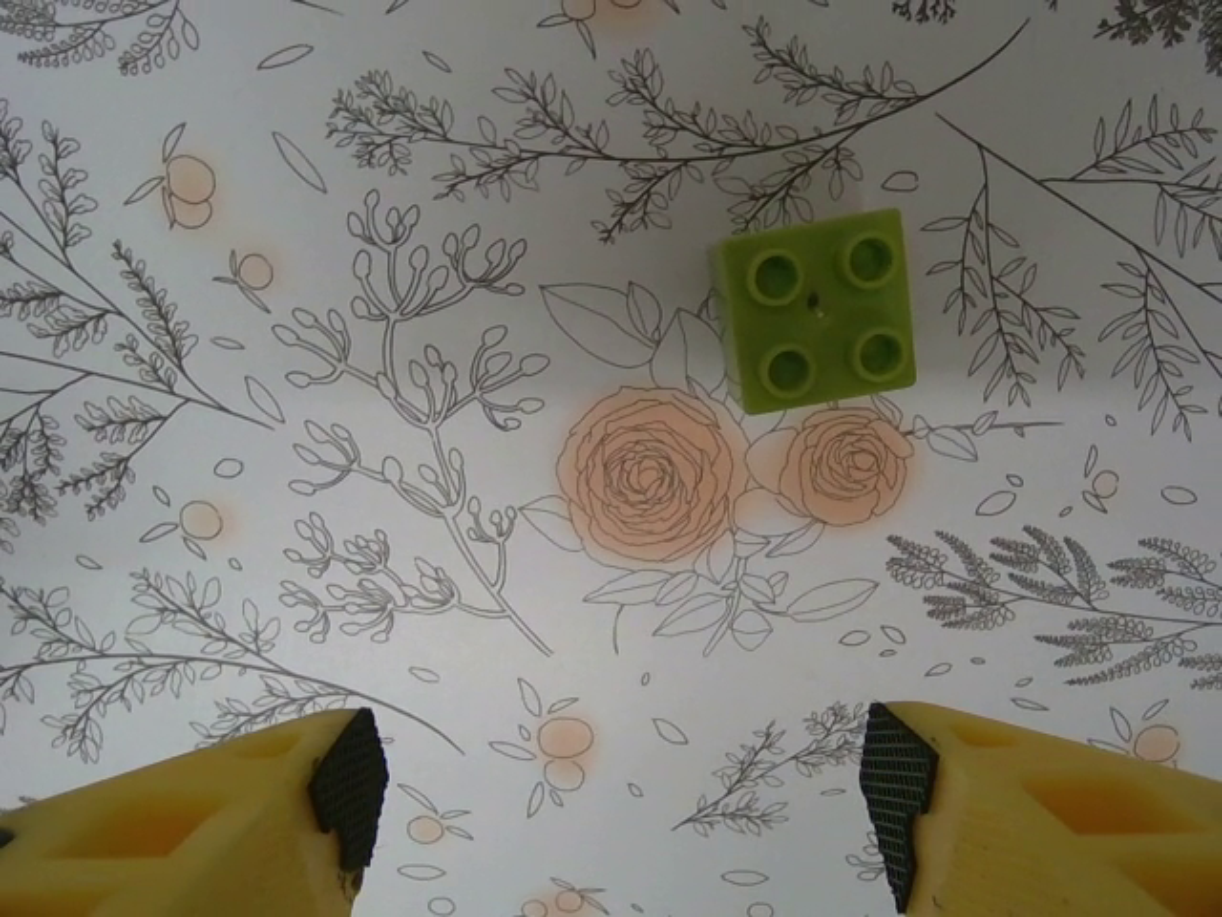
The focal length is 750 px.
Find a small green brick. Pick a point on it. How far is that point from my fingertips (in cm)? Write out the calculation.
Where the fingertips would meet: at (626, 742), depth ≈ 9.3 cm
Small green brick: at (816, 319), depth ≈ 13.2 cm
Ahead = object depth - fingertip depth = 13.2 - 9.3 = 3.9 cm
Right of the fingertips ≈ 3.4 cm
Down from the fingertips ≈ -6.0 cm
Distance = sqrt(ahead^2 + right^2 + down^2) = sqrt(3.9^2 + 3.4^2 + (-6.0)^2) = 7.9 cm
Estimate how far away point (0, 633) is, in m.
0.17
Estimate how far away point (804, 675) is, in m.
0.17
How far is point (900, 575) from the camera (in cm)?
16.4
